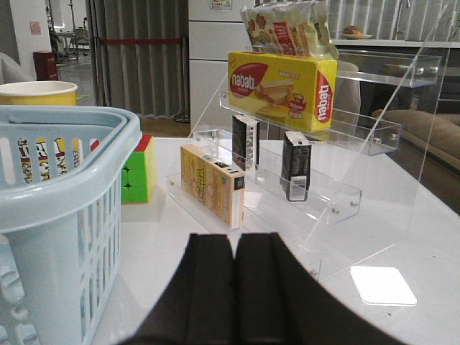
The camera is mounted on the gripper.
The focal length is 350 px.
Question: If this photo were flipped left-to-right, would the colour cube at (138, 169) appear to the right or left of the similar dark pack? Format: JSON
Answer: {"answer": "right"}

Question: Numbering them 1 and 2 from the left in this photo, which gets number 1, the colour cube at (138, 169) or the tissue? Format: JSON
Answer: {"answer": "the colour cube"}

